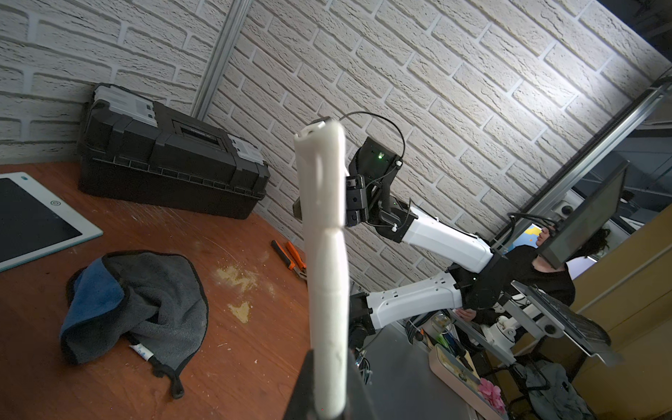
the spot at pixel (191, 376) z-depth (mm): 375
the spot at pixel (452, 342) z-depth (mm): 847
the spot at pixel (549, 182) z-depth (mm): 660
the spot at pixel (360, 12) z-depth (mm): 672
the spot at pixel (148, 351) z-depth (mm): 356
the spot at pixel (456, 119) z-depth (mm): 679
